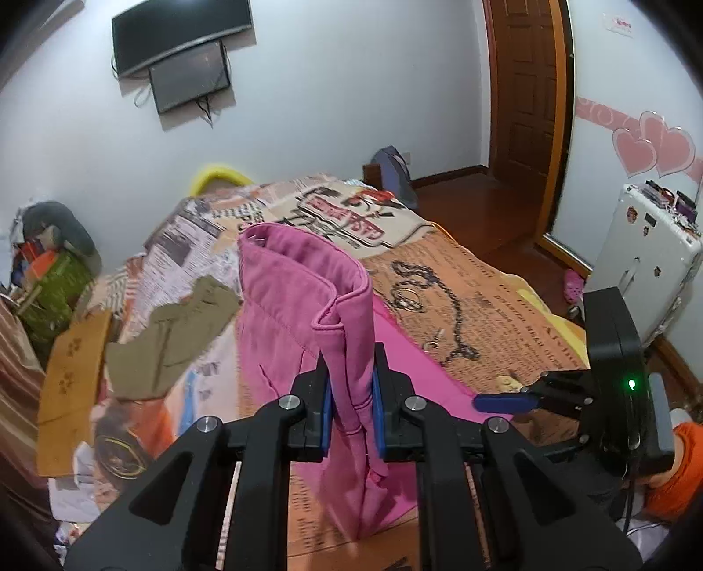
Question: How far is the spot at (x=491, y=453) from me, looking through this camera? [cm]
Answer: 5.6 centimetres

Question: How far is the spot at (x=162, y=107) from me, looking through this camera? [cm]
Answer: 85.7 centimetres

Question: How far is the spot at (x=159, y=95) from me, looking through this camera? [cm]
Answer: 80.9 centimetres

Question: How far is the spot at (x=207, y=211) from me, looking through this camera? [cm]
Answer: 64.9 centimetres

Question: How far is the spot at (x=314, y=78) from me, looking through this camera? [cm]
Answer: 118.6 centimetres

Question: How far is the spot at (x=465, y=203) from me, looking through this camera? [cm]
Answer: 171.4 centimetres

